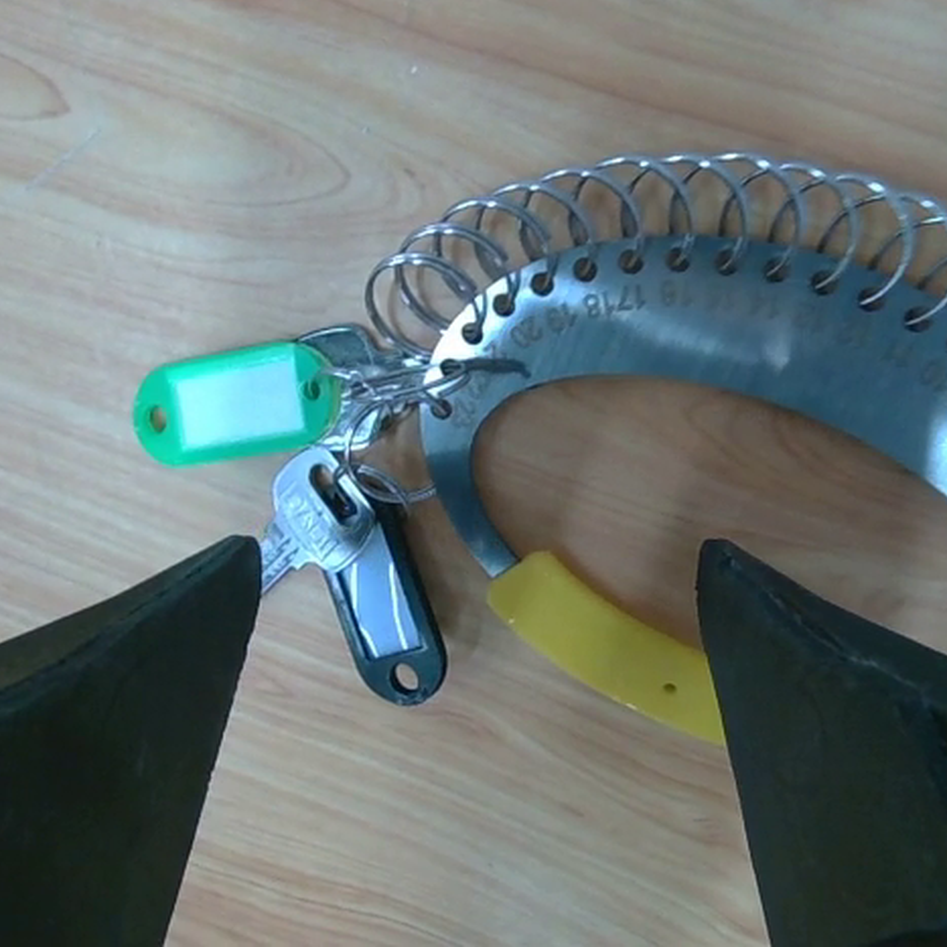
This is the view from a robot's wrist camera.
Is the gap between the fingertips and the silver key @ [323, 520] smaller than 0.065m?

yes

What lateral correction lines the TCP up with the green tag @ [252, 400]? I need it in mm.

46mm left

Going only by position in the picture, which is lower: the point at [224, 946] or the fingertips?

the point at [224, 946]

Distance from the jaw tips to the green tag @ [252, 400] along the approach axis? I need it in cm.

3.1cm

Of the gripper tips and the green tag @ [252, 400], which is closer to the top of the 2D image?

the green tag @ [252, 400]

